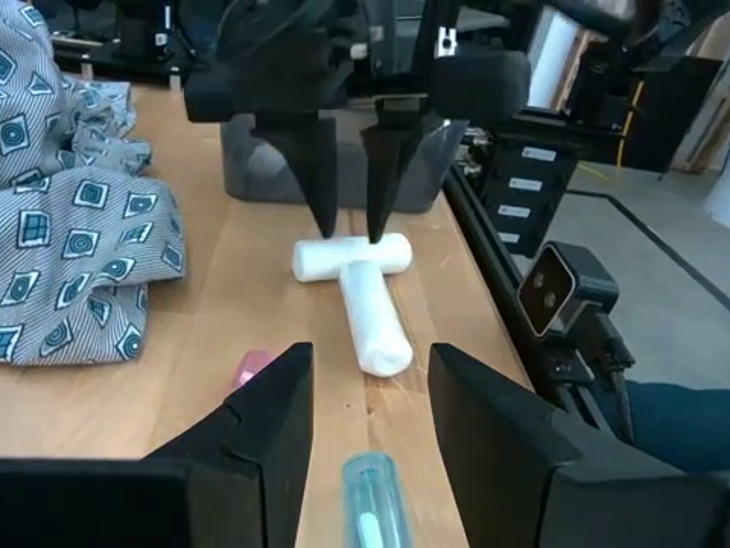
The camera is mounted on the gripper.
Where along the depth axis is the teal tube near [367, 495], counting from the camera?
~17.6 cm.
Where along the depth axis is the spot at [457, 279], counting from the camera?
~32.9 cm.
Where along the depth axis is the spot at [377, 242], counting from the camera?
~30.5 cm.
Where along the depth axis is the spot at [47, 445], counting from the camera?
~18.3 cm.
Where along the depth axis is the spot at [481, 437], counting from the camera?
~7.8 cm.
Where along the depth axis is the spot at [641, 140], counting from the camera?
~210.7 cm.
